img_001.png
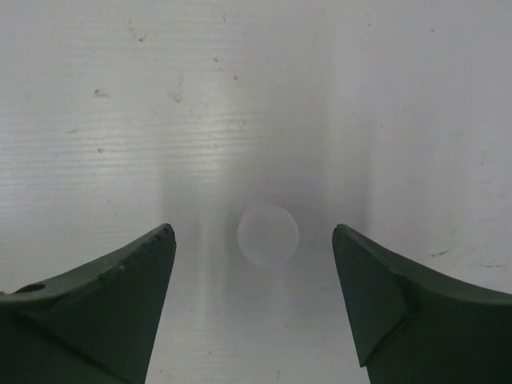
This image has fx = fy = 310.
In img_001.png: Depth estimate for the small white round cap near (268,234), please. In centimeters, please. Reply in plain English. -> The camera's distance to the small white round cap near (268,234) comes out to 20.9 centimeters.
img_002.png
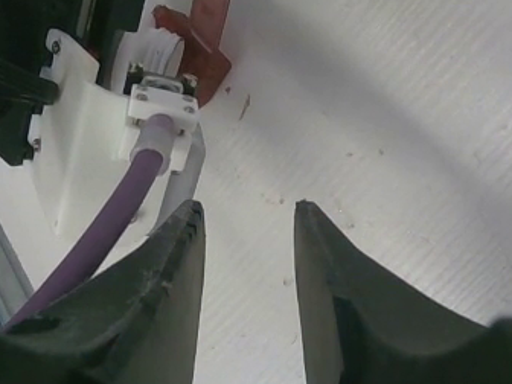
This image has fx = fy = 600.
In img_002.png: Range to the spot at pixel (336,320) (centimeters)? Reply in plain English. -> The depth of the spot at pixel (336,320) is 8.0 centimeters.
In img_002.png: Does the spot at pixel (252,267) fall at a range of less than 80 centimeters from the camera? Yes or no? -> Yes
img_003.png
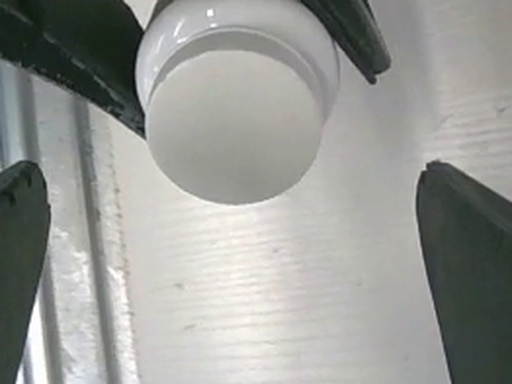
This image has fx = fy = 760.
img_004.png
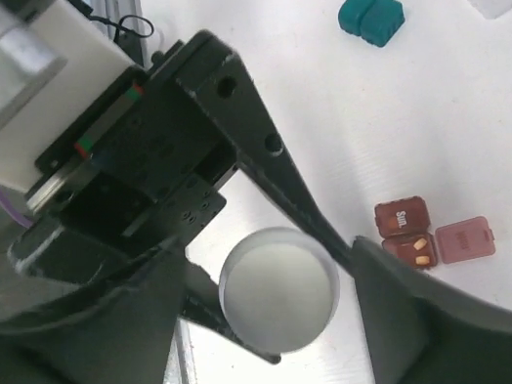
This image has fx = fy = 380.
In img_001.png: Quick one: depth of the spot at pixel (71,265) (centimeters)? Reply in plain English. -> The range from the camera to the spot at pixel (71,265) is 20.6 centimeters.
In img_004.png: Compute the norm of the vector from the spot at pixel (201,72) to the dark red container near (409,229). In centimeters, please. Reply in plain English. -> The 3D distance between the spot at pixel (201,72) and the dark red container near (409,229) comes to 22.7 centimeters.
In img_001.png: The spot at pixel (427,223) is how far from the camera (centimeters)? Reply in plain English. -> The image puts the spot at pixel (427,223) at a depth of 21.2 centimeters.
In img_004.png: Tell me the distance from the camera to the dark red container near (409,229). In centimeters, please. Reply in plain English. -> The image puts the dark red container near (409,229) at a depth of 29.2 centimeters.
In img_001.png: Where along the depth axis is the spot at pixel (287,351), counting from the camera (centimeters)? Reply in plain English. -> The spot at pixel (287,351) has a depth from the camera of 21.7 centimeters.
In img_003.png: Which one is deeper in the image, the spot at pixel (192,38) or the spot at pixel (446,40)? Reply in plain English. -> Checking the spot at pixel (446,40) against the spot at pixel (192,38), the farther from the camera turns out to be the spot at pixel (446,40).
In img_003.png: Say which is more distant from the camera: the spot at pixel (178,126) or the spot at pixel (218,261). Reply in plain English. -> Comparing the spot at pixel (218,261) and the spot at pixel (178,126), the more distant object is the spot at pixel (218,261).
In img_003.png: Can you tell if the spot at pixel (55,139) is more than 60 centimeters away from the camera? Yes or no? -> No
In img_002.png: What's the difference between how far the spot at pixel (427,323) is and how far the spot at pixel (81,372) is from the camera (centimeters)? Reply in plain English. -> Subtracting the depth of the spot at pixel (81,372) from that of the spot at pixel (427,323) gives 3.0 centimeters.
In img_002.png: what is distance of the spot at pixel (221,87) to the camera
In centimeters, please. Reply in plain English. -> The spot at pixel (221,87) sits 34.3 centimeters from the camera.
